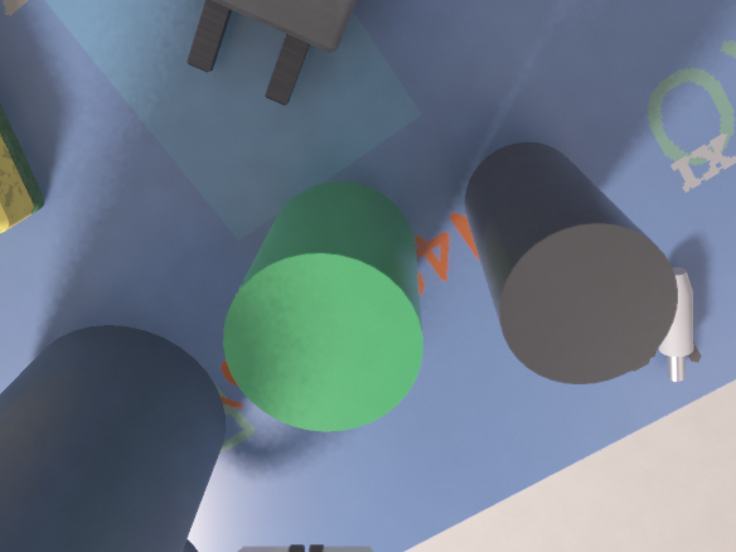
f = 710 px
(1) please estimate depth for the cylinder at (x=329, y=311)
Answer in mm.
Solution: 157
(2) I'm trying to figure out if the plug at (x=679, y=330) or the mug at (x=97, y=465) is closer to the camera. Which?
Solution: mug
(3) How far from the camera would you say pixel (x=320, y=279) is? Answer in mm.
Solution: 155
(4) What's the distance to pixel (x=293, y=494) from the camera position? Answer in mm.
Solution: 253
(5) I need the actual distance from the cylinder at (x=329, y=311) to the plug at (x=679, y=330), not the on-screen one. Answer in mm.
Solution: 117
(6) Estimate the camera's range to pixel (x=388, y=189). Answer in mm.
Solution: 210
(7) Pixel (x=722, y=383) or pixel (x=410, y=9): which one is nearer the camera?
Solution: pixel (x=410, y=9)
